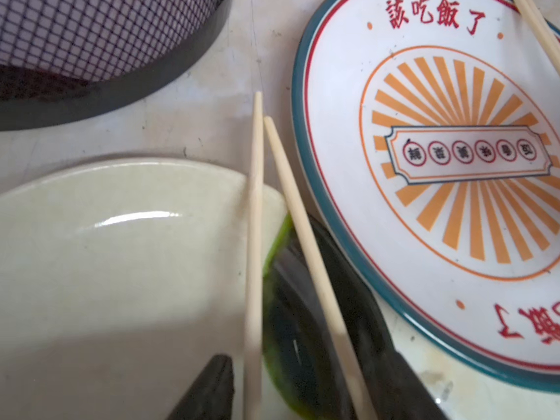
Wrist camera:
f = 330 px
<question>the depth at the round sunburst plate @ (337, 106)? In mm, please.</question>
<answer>Measured from the camera, the round sunburst plate @ (337, 106) is 153 millimetres away.</answer>
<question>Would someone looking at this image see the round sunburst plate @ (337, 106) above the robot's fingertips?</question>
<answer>Yes.</answer>
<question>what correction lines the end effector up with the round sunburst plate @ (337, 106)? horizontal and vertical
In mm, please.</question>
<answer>For a straight-on approach to the round sunburst plate @ (337, 106), shift the end effector 15 millimetres right and 49 millimetres up.</answer>
